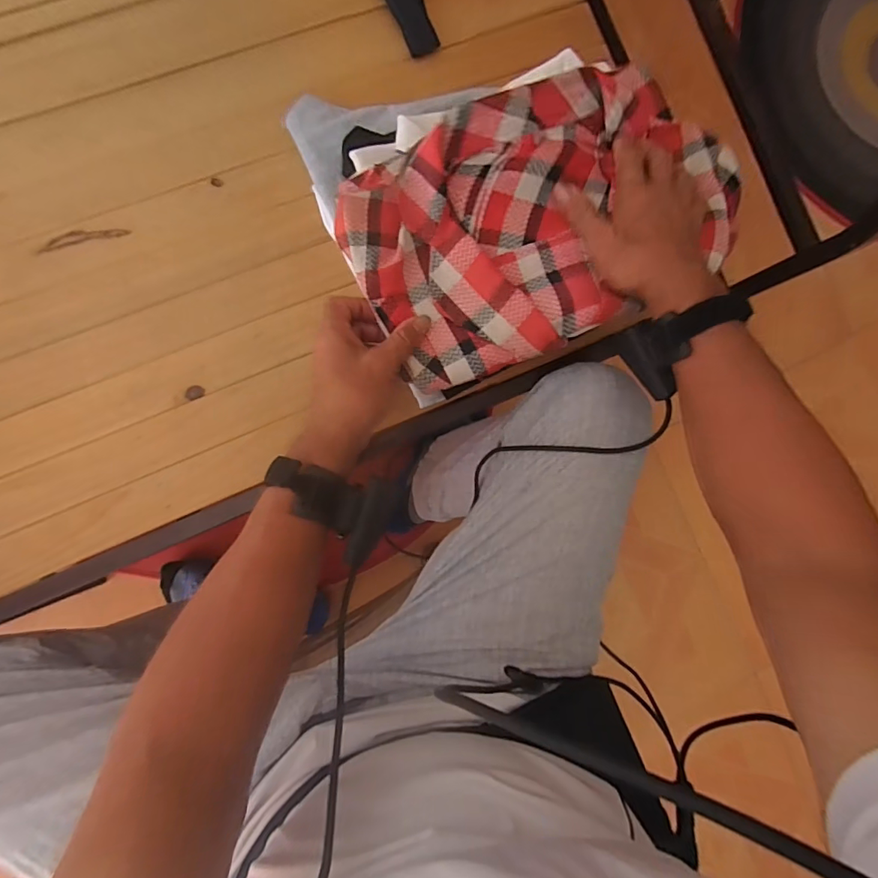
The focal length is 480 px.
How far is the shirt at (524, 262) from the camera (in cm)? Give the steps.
Edges: (367, 300), (714, 136)
True span ≈ 33.2 cm
Span in the image = √((714 - 367)² + (300 - 136)²) = 384 px
Depth = focal length × true span / span in the image = 480 × 33.2 / 384 = 41.5 cm
